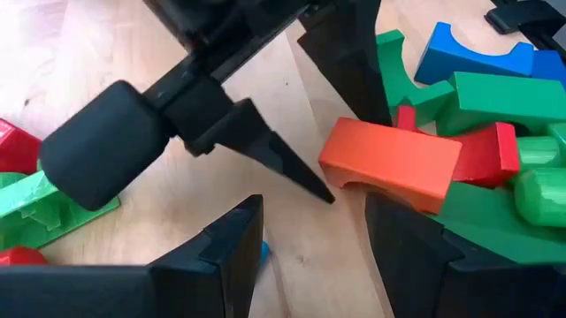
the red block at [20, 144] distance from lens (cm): 15.9
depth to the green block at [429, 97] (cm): 16.0
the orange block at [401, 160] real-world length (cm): 5.8
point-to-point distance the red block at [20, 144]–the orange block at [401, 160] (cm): 20.3
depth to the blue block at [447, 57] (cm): 18.0
